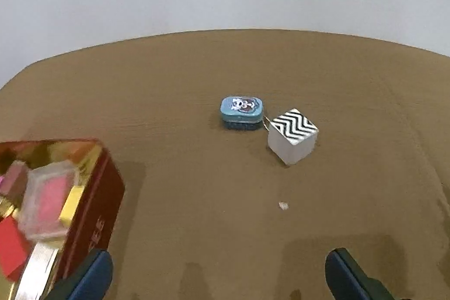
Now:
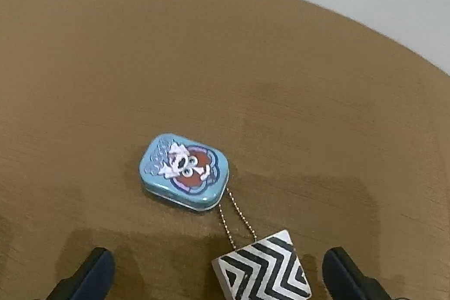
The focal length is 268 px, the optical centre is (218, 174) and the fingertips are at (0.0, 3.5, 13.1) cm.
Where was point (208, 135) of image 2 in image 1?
[247, 95]
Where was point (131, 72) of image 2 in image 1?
[191, 83]
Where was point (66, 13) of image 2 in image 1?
[126, 66]
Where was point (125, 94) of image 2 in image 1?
[192, 93]
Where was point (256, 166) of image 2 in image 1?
[275, 99]
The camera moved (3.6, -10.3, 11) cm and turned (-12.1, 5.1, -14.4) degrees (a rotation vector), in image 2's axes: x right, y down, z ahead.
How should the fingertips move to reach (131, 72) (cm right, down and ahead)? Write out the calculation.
In image 1: (191, 83)
Lens distortion: too large to triangulate
Estimated depth ≈ 15.9 cm
Right of the camera ≈ -5.7 cm
Down from the camera ≈ -6.7 cm
From the fingertips = (right, down, depth) − fingertips = (-5.7, -6.7, 15.9) − (0.0, 3.5, 13.1) = (-5.7, -10.2, 2.8) cm
Would closing now pinch that exact spot? no
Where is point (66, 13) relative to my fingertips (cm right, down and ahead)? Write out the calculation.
In image 1: (126, 66)
Lens distortion: too large to triangulate
Estimated depth ≈ 19.2 cm
Right of the camera ≈ -14.7 cm
Down from the camera ≈ -15.6 cm
From the fingertips = (right, down, depth) − fingertips = (-14.7, -15.6, 19.2) − (0.0, 3.5, 13.1) = (-14.7, -19.1, 6.1) cm
Would closing now pinch that exact spot? no
